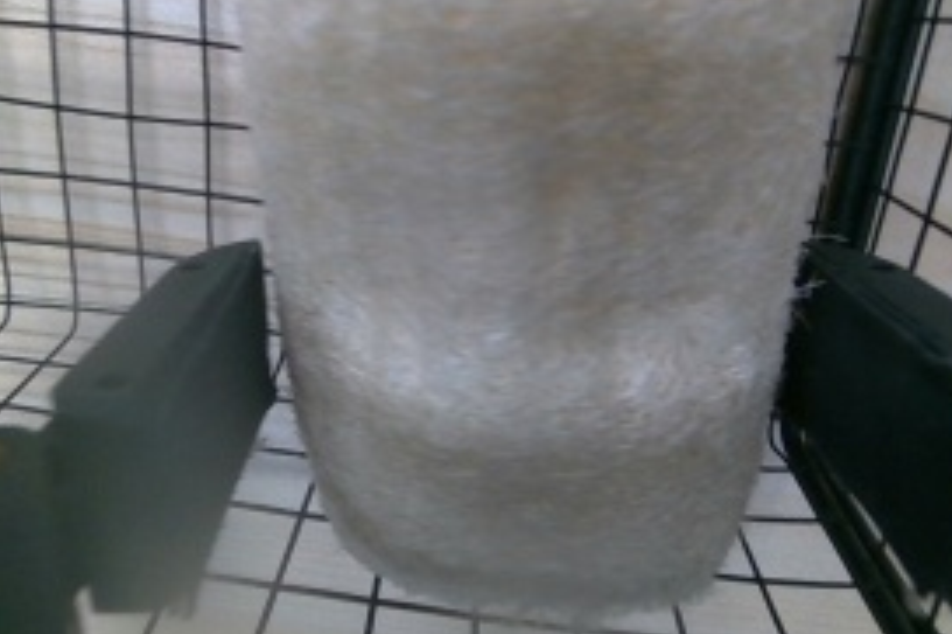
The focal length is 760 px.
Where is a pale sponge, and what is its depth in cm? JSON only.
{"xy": [537, 61], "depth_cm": 4.9}
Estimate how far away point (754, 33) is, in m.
0.051
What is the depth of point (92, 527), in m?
0.062
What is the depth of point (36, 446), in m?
0.061
